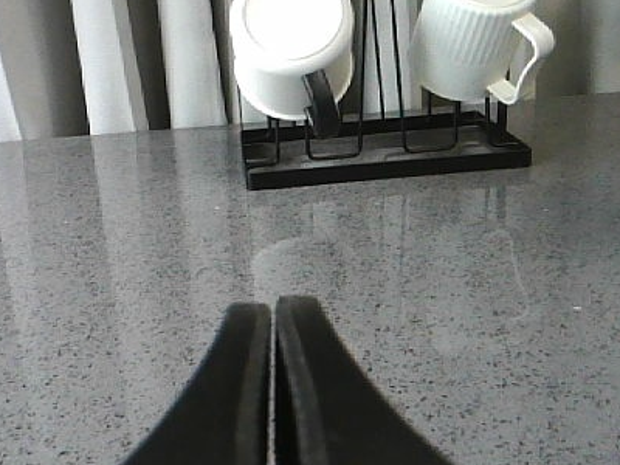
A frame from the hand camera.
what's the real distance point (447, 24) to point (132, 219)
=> 26.3 centimeters
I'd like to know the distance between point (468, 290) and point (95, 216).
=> 27.8 centimeters
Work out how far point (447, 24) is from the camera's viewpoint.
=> 53.5 centimeters
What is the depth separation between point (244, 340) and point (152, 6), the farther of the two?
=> 65.2 centimeters
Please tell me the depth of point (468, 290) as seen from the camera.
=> 41.7 centimeters
